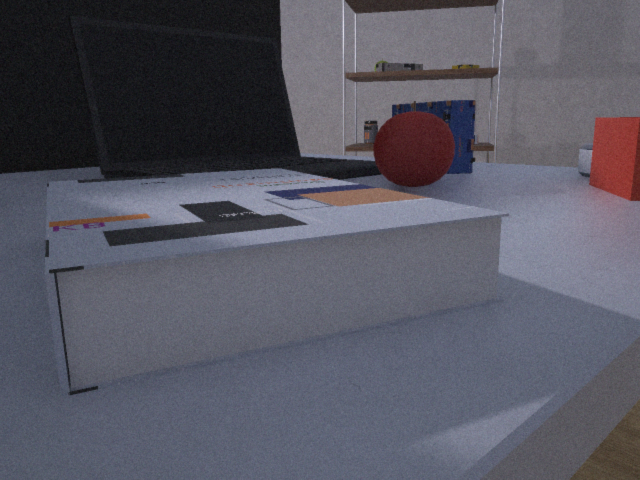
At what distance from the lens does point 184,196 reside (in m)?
0.248

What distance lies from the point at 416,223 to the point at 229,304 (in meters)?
0.067

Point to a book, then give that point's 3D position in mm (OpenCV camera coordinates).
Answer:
(246,267), at (-21, 8, 153)

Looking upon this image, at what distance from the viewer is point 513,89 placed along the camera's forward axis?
370.0cm

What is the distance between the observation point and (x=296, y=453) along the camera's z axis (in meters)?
0.111

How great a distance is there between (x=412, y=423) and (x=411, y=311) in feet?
0.214

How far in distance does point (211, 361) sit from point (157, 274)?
0.030m

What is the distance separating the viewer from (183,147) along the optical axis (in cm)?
68.7

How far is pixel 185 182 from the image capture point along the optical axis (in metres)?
0.304

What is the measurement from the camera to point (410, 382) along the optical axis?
0.458 feet

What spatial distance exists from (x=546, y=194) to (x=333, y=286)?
1.182ft

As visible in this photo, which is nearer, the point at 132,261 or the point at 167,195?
the point at 132,261

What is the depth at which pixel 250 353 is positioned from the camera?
0.156 m

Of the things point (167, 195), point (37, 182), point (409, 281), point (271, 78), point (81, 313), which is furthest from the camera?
point (271, 78)

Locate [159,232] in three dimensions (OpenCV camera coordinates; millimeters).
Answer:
(-51, -2, 169)

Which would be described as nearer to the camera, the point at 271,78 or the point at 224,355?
the point at 224,355

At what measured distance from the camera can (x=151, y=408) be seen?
129mm

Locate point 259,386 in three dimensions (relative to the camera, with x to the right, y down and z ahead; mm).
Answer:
(-16, 38, 139)
